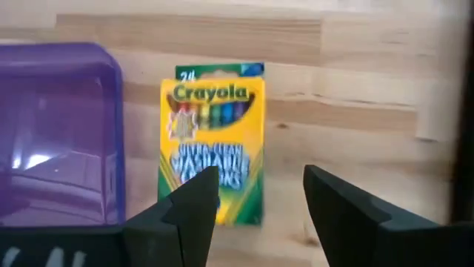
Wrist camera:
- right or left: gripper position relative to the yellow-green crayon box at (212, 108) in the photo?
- Right
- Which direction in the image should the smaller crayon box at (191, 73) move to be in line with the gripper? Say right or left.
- Right
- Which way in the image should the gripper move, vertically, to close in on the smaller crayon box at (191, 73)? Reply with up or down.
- Up
